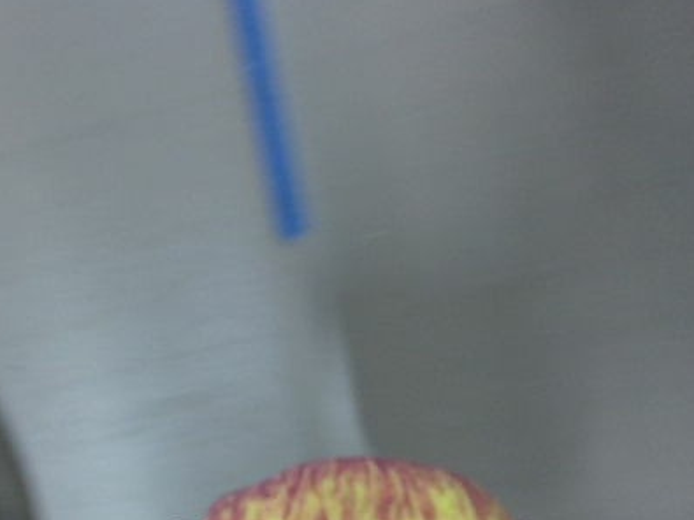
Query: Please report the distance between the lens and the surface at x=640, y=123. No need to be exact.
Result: 0.26m
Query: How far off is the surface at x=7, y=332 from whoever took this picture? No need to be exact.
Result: 0.27m
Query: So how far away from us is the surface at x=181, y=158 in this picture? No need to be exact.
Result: 0.26m
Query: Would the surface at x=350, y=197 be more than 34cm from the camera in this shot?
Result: no
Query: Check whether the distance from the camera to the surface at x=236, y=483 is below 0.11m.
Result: no
